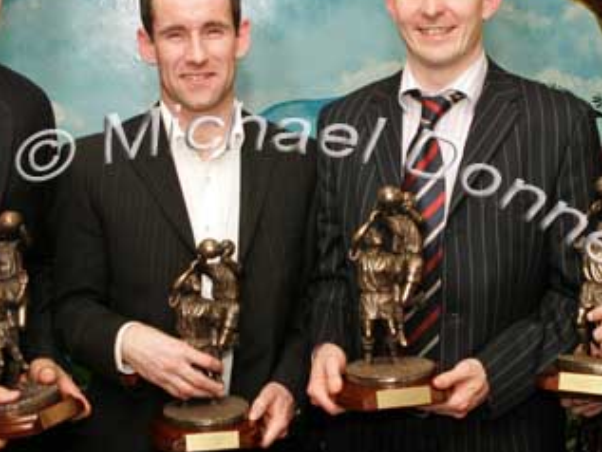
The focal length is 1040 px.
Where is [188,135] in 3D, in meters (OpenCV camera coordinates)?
(-0.28, -0.22, 2.56)

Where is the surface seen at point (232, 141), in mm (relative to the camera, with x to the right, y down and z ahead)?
(-171, -211, 2583)

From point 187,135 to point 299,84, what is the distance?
1082mm

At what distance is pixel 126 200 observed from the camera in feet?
8.14

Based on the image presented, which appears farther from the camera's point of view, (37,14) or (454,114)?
(37,14)

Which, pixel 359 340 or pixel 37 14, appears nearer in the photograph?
pixel 359 340

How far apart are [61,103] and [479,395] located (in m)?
1.90

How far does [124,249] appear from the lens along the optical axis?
2.48 metres

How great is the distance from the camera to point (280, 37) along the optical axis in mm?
3551

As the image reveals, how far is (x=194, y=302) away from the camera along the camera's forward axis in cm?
235

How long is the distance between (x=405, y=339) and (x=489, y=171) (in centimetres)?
43

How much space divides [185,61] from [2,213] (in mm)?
573

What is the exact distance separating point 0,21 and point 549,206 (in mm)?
2025

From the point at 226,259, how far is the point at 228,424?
36 cm

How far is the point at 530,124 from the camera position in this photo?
2437 mm

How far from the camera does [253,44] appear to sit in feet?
11.7

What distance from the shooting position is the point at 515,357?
2.35m

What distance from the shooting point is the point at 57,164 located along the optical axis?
2619 mm

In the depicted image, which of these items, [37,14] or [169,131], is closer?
[169,131]

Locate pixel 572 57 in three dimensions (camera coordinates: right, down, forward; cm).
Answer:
(96, -59, 364)

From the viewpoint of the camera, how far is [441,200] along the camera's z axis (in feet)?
8.09
